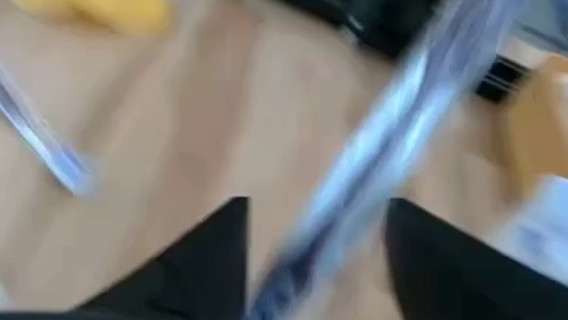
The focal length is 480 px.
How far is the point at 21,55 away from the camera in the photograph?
0.348 meters

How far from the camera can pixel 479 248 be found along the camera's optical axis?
0.264ft

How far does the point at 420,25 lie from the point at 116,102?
325 millimetres

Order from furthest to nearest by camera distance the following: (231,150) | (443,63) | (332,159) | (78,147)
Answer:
(332,159) > (231,150) > (78,147) > (443,63)

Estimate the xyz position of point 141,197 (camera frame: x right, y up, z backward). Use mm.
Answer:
(-95, -25, -317)

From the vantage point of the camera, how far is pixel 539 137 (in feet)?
1.500

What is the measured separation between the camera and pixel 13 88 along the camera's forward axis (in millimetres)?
329

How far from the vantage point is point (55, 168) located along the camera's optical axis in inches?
11.94

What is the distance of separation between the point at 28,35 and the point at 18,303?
8.35 inches

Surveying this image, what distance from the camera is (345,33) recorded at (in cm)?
51.9

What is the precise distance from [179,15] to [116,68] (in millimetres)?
99

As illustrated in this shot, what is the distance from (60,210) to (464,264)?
0.273 meters

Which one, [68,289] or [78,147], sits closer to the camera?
[68,289]

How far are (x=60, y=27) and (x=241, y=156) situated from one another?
183 millimetres

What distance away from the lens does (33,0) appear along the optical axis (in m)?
0.376

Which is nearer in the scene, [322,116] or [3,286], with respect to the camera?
[3,286]

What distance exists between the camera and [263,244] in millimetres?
331

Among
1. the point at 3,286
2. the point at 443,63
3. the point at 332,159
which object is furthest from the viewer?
the point at 332,159

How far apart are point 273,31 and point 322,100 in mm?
96

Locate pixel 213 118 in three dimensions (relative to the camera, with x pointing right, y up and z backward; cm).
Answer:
(-5.7, 3.4, -38.2)

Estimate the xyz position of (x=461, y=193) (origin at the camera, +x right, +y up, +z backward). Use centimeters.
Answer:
(16.1, -2.9, -43.8)

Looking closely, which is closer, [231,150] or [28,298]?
[28,298]

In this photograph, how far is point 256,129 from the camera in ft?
1.284
